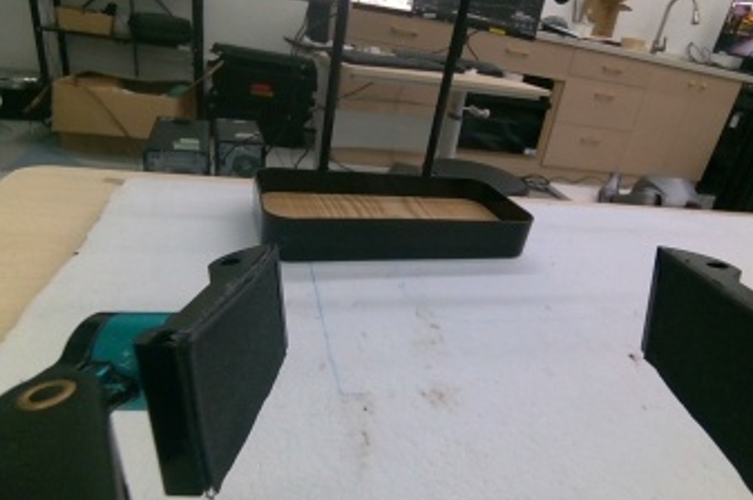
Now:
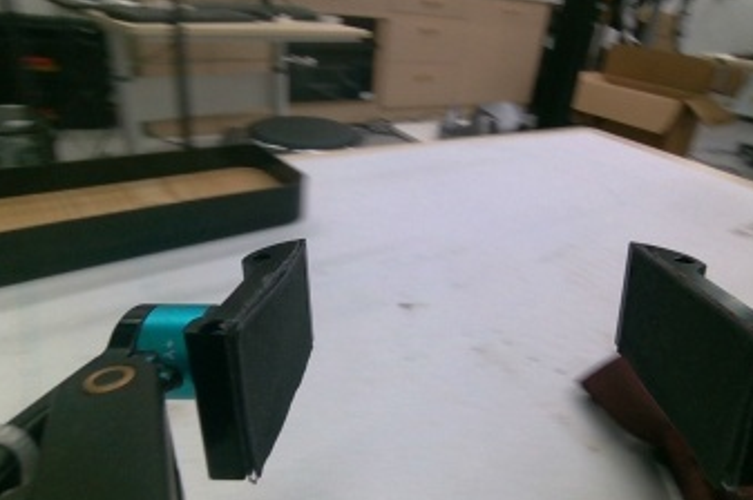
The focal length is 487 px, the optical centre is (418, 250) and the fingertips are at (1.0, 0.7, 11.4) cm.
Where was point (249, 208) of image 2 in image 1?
[481, 237]
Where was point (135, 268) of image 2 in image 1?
[387, 269]
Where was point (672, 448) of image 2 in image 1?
out of view
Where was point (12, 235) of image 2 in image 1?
[314, 222]
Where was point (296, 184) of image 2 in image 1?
[524, 222]
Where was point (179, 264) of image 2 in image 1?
[421, 273]
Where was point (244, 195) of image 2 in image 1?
[479, 224]
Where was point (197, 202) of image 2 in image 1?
[440, 222]
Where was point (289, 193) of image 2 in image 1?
[519, 229]
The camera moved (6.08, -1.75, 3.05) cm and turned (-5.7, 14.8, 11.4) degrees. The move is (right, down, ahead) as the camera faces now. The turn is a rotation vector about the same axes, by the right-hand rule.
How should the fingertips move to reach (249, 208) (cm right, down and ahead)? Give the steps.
Same point in image 1: (481, 237)
Lens distortion: small
Without the rotation = (481, 237) rotated by (5.7, -14.8, -11.4) degrees = (346, 189)
Parallax in x = 346 − 249 = 97 px
Pixels from centre = 346 − 418 = -72 px
Depth = (focal length × move right − pixels from centre × move ahead) ÷ parallax = (487 × 6.08 − (-72) × 3.05) ÷ 97 = (2960.96 − (-219.6)) ÷ 97 = 3180.56 ÷ 97 = 32.8 cm
Right of the camera = (x − centre x) × depth ÷ focal length = (249 − 418) × 32.8 ÷ 487 = -11.4 cm
Down from the camera = (y − centre y) × depth ÷ focal length = (208 − 250) × 32.8 ÷ 487 = -2.8 cm
From the fingertips = (right, down, depth) − fingertips = (-11.4, -2.8, 32.8) − (1.0, 0.7, 11.4) = (-12.4, -3.5, 21.4) cm
If I closed now, would that point be between the fingertips? no
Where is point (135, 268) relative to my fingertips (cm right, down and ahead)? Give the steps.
Same point in image 1: (387, 269)
Lens distortion: small
Without the rotation = (387, 269) rotated by (5.7, -14.8, -11.4) degrees = (256, 239)
Parallax in x = 256 − 135 = 121 px
Pixels from centre = 256 − 418 = -162 px
Depth = (focal length × move right − pixels from centre × move ahead) ÷ parallax = (487 × 6.08 − (-162) × 3.05) ÷ 121 = (2960.96 − (-494.1)) ÷ 121 = 3455.06 ÷ 121 = 28.6 cm
Right of the camera = (x − centre x) × depth ÷ focal length = (135 − 418) × 28.6 ÷ 487 = -16.6 cm
Down from the camera = (y − centre y) × depth ÷ focal length = (268 − 250) × 28.6 ÷ 487 = 1.1 cm
From the fingertips = (right, down, depth) − fingertips = (-16.6, 1.1, 28.6) − (1.0, 0.7, 11.4) = (-17.6, 0.4, 17.2) cm
If I closed now, would that point be between the fingertips? no
